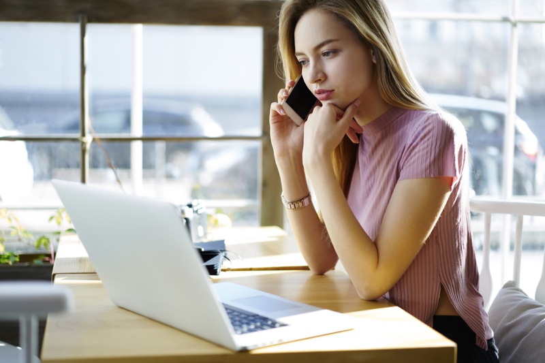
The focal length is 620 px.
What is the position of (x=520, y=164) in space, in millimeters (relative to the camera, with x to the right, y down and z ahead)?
(1262, -87, 3158)

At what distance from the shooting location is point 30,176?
2486mm

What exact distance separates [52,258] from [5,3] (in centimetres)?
100

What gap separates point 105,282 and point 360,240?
1.64 ft

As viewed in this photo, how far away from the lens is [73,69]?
251 centimetres

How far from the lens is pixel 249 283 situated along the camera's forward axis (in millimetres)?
1357

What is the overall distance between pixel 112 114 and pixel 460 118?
1709 mm

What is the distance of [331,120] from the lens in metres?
1.40

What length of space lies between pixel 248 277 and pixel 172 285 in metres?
0.53

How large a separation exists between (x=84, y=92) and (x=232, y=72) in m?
0.62

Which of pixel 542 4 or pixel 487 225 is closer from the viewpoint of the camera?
pixel 487 225

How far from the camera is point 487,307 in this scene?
1962 mm

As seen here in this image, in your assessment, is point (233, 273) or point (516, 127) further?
point (516, 127)

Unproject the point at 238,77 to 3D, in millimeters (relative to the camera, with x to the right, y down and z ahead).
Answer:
(-148, -449, 2670)

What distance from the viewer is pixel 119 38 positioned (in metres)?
2.56

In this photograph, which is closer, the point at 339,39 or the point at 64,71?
the point at 339,39

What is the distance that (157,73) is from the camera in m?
2.65

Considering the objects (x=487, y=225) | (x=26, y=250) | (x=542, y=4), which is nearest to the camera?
(x=487, y=225)

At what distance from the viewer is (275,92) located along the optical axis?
2596mm

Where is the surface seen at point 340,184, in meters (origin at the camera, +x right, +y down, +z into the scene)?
(0.19, 0.01, 1.69)

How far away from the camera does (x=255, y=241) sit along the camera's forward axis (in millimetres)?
1998

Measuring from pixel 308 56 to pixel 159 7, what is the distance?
1206 millimetres

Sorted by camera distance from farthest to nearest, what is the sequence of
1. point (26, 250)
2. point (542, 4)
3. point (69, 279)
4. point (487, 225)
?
point (542, 4)
point (26, 250)
point (487, 225)
point (69, 279)
